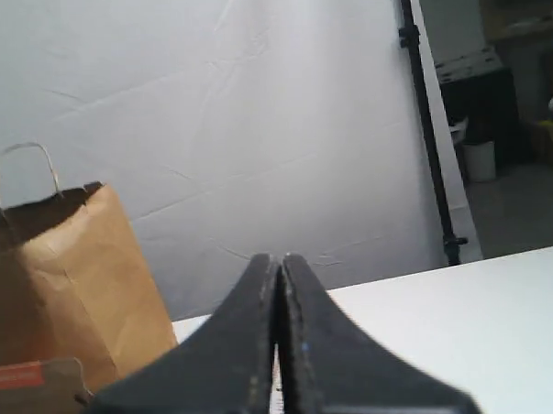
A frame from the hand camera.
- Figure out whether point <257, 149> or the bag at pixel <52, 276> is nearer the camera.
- The bag at pixel <52, 276>
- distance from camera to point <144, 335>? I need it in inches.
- Around 19.7 in
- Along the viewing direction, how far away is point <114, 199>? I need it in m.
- Around 0.516 m
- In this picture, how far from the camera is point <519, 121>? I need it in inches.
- Around 135.8 in
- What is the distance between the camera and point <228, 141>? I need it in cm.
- Around 92.1 cm
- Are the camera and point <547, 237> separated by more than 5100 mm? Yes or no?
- No
